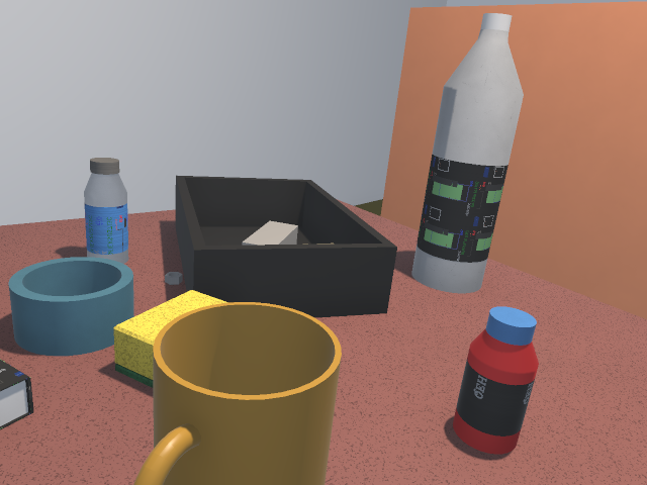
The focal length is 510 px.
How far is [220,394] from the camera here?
198 mm

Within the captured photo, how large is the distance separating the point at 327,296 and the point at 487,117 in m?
0.26

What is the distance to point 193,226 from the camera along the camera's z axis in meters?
0.51

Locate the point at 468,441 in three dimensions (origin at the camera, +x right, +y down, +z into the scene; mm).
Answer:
(101, 138, 353)

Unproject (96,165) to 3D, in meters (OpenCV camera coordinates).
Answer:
(-0.244, -0.083, 0.547)

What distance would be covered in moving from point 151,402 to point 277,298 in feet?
0.53

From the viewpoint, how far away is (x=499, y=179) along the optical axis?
575 millimetres

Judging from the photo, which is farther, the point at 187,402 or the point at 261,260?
the point at 261,260

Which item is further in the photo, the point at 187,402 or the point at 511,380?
the point at 511,380

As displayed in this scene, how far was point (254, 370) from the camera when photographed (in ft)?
0.94

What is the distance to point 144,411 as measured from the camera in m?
0.35

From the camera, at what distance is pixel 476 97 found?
53.9 centimetres

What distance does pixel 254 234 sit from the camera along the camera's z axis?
0.63 meters

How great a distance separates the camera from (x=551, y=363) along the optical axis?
1.553 feet

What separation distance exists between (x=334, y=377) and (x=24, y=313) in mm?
293

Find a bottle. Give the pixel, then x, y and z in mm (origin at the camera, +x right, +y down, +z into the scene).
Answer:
[497, 382], at (114, 91, 331)

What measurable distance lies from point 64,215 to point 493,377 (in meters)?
2.66

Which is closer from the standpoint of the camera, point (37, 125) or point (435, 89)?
point (435, 89)
